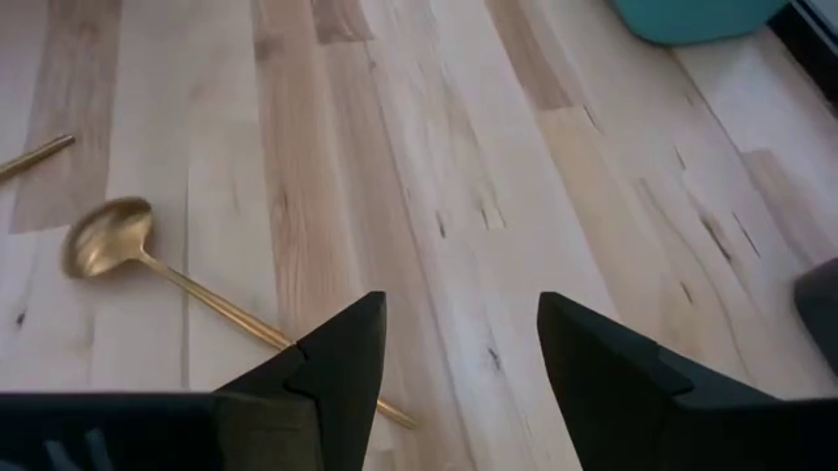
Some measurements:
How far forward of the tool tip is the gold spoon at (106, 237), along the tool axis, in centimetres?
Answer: 10 centimetres.
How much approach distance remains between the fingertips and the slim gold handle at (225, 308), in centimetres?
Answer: 9 centimetres.
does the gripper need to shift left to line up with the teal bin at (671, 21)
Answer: No.
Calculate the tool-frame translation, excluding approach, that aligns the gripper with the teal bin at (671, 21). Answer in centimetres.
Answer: 16 centimetres right, 9 centimetres up.
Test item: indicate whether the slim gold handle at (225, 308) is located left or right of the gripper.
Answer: Left.
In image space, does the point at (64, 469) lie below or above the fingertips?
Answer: Below.
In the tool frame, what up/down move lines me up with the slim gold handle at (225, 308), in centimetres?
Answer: 5 centimetres down.
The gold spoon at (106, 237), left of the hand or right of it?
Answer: Left.
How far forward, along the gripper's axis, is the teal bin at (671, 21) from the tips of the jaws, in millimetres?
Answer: 237 millimetres.
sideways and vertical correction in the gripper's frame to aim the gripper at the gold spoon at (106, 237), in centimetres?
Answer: 17 centimetres left, 2 centimetres down.
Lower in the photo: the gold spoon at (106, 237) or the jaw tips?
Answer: The jaw tips.
